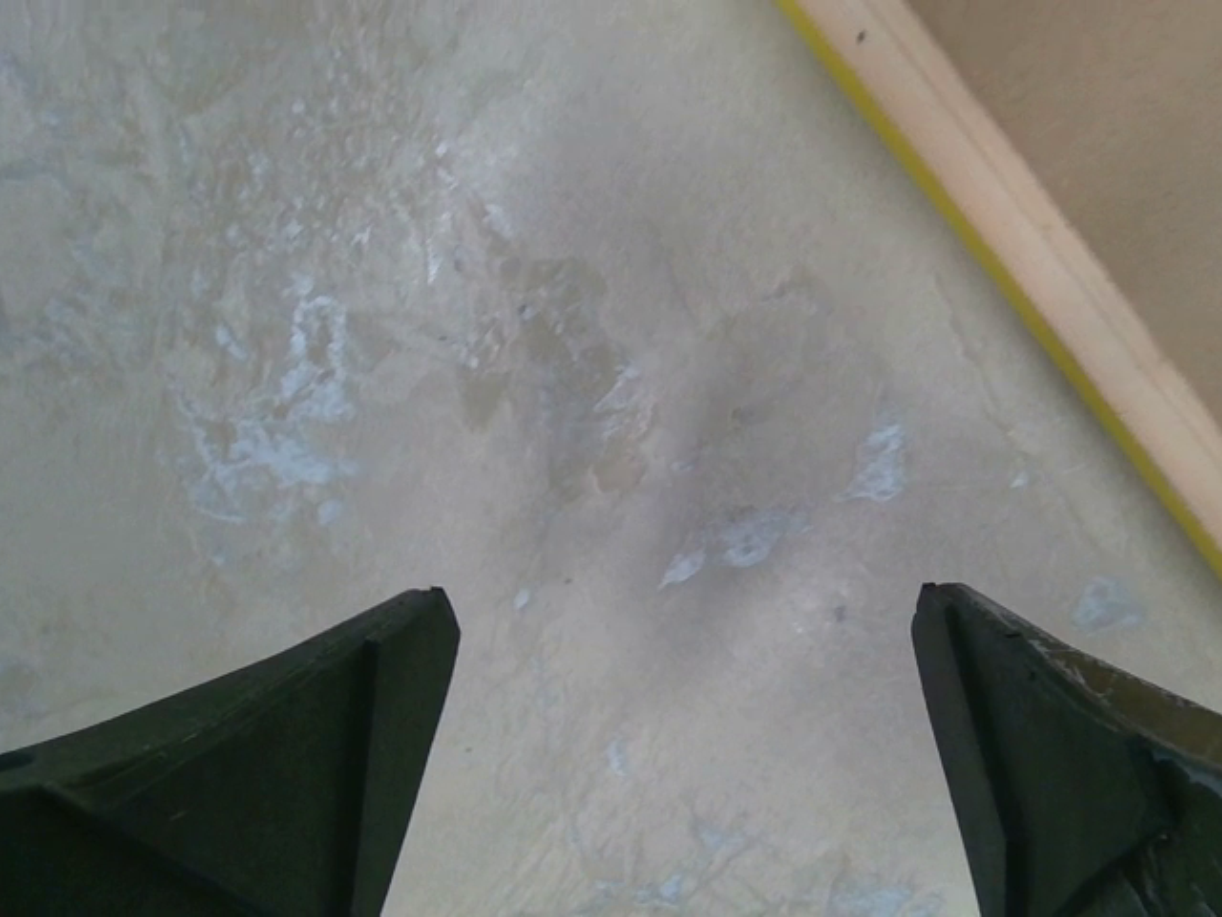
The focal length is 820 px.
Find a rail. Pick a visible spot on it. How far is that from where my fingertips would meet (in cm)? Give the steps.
Where the fingertips would meet: pixel (686, 605), depth: about 14.8 cm
Rail: pixel (1075, 325), depth: about 18.0 cm
Ahead = object depth - fingertip depth = 18.0 - 14.8 = 3.2 cm
Right of the fingertips: about 8.4 cm
Down from the fingertips: about -5.6 cm
Total distance = sqrt(ahead^2 + right^2 + down^2) = sqrt(3.2^2 + 8.4^2 + (-5.6)^2) = 10.6 cm
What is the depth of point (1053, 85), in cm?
16.6
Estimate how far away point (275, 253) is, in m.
0.19
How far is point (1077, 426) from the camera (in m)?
0.19
